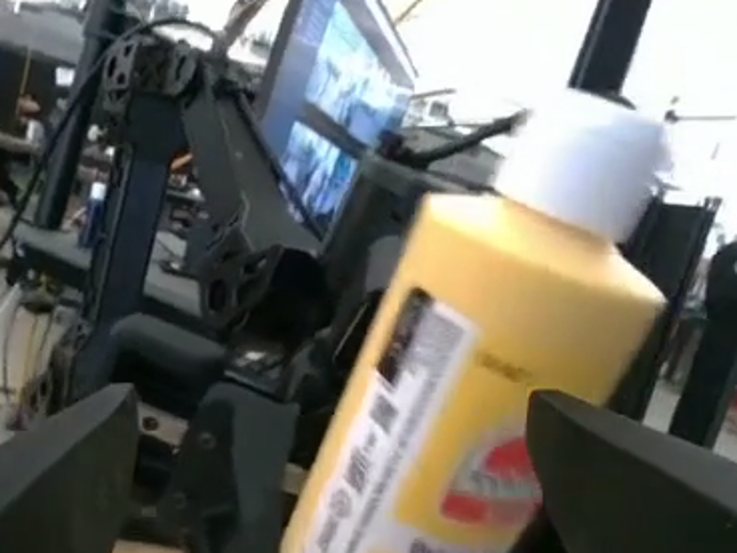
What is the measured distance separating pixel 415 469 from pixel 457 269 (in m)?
0.040

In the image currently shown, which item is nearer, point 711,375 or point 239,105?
point 239,105

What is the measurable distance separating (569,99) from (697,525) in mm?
81

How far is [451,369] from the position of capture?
124mm

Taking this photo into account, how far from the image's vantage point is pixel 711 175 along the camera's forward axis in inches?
188.47

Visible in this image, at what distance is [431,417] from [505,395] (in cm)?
1.4

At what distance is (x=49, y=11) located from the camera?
467.0 cm

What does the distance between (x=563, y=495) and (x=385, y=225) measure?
19.2 cm

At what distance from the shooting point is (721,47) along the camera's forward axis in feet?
14.990

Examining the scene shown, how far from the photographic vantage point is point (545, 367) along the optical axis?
122mm

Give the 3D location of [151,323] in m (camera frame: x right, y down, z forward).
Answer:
(-0.073, 0.016, 0.210)

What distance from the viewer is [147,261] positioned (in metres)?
0.513

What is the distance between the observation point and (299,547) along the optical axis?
0.148m

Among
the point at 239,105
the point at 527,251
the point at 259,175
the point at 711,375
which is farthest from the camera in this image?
the point at 711,375

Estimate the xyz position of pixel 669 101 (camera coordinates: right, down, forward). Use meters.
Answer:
(2.004, -1.177, 4.733)

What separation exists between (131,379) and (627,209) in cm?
15.3

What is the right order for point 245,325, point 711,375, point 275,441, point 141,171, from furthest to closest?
point 711,375 → point 141,171 → point 245,325 → point 275,441

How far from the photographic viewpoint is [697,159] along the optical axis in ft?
15.744

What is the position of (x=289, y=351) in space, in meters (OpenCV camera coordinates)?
(-0.041, 0.038, 0.328)

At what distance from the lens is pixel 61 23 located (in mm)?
4708

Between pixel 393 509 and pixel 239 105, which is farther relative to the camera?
pixel 239 105

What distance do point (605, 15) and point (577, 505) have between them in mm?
562

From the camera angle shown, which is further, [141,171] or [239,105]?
[141,171]
